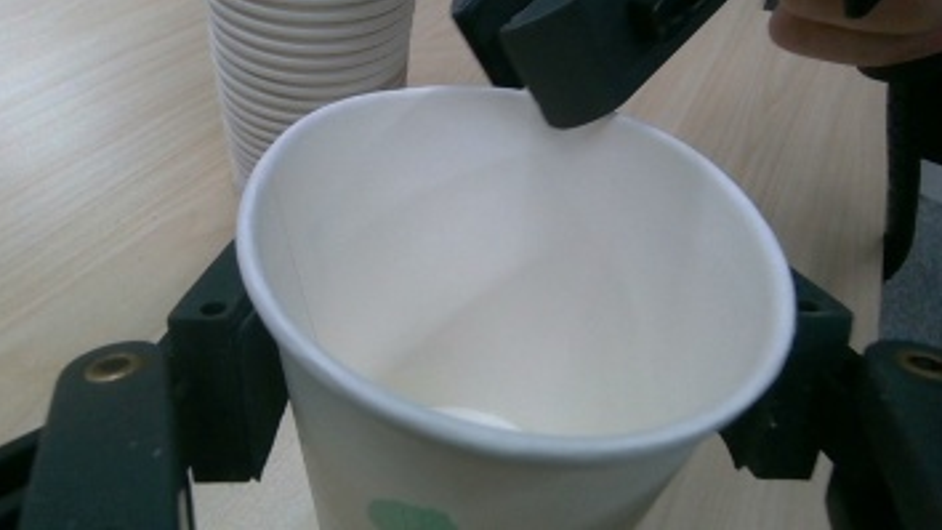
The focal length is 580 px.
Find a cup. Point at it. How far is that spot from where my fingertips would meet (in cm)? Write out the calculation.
Where the fingertips would meet: pixel (475, 249), depth: about 11.4 cm
Cup: pixel (517, 275), depth: about 10.1 cm
Ahead = object depth - fingertip depth = 10.1 - 11.4 = -1.3 cm
Right of the fingertips: about 0.6 cm
Down from the fingertips: about 0.4 cm
Total distance = sqrt(ahead^2 + right^2 + down^2) = sqrt((-1.3)^2 + 0.6^2 + 0.4^2) = 1.5 cm
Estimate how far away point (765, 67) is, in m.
0.38
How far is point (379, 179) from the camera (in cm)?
9.0
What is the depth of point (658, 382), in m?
0.08
